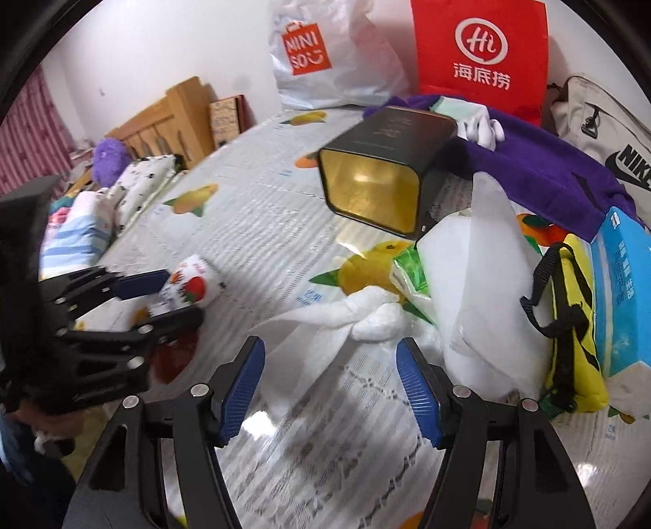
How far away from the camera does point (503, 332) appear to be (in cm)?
7.5

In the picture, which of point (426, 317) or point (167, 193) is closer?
point (426, 317)

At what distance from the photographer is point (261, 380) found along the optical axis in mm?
128

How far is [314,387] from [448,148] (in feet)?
0.672

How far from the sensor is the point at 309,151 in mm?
286

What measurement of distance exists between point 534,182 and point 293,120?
0.380 m

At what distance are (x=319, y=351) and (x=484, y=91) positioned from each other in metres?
0.445

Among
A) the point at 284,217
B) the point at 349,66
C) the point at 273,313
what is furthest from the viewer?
the point at 349,66

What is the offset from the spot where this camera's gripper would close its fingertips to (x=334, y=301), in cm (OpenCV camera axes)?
(0.1, -2.1, 2.5)

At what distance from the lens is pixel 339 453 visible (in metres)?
0.103

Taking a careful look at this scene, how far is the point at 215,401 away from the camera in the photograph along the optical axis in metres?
0.068

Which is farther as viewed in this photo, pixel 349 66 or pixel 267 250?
pixel 349 66

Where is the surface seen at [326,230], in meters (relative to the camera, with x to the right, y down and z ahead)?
(-0.003, -0.037, 0.197)

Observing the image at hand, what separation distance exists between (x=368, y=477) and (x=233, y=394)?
0.262ft

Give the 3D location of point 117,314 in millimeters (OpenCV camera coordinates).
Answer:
(-206, 36, 174)

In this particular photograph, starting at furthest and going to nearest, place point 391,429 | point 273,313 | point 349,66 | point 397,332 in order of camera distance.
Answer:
point 349,66, point 273,313, point 397,332, point 391,429

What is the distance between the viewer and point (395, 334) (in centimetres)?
12.9

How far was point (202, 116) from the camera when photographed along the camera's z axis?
2.153ft

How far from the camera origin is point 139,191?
80.6 cm

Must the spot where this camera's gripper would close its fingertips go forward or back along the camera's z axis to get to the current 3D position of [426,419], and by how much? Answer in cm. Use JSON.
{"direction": "back", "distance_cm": 5.7}

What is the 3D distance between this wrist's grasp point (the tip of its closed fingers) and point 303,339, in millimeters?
17

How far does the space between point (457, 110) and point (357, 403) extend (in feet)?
1.273

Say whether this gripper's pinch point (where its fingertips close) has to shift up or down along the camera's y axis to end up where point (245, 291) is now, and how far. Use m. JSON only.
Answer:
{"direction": "up", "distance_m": 0.026}

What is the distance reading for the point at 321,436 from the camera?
10.9cm

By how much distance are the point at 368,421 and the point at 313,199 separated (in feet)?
0.615

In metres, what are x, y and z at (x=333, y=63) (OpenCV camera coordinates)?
(0.003, -0.337, 0.289)

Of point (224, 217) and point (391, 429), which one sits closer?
point (391, 429)
